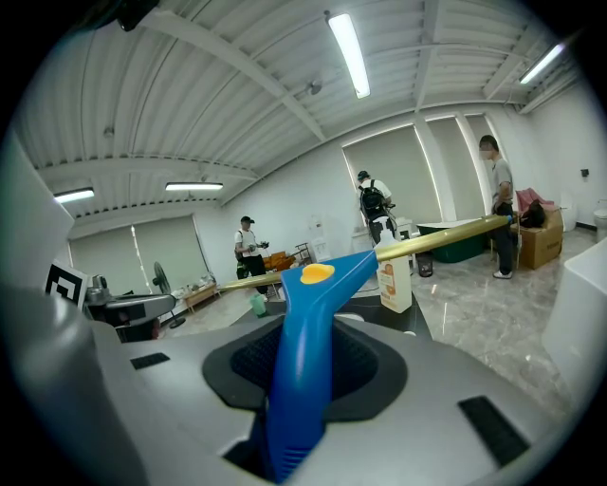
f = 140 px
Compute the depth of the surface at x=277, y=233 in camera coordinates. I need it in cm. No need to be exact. roughly 388 cm
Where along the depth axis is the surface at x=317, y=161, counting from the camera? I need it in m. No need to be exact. roughly 3.03 m
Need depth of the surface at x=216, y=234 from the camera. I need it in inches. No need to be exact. roughly 170 in
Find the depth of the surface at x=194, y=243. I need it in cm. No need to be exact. roughly 377 cm
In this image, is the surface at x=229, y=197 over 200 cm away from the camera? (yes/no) yes
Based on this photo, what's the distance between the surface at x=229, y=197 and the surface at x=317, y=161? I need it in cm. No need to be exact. roughly 303 cm
